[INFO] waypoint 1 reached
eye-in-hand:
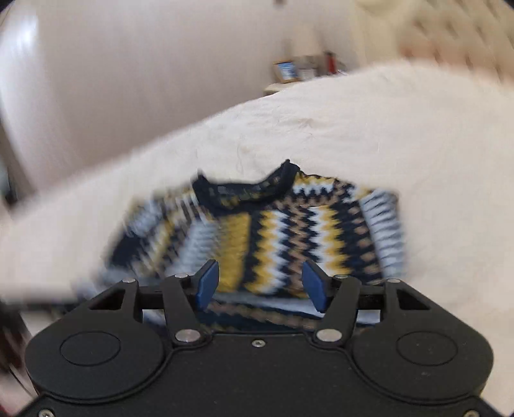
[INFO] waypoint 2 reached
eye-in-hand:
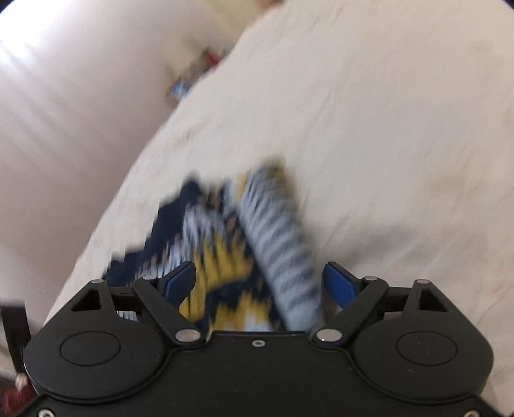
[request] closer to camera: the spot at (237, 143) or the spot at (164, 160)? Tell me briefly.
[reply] Looks like the spot at (237, 143).
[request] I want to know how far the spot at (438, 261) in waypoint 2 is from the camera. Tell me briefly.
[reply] It's about 0.099 m away.
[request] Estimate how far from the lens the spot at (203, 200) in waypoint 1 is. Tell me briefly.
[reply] Maybe 0.350 m.
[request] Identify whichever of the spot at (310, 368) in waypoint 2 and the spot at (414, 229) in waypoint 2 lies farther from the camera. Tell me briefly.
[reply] Farther: the spot at (414, 229) in waypoint 2
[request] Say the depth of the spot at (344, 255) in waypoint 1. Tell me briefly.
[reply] The camera is 0.221 m from the spot at (344, 255) in waypoint 1.
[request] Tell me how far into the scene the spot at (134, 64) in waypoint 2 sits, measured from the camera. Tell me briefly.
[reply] Depth: 1.084 m.
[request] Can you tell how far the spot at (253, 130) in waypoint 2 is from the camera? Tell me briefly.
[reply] Looks like 0.291 m.
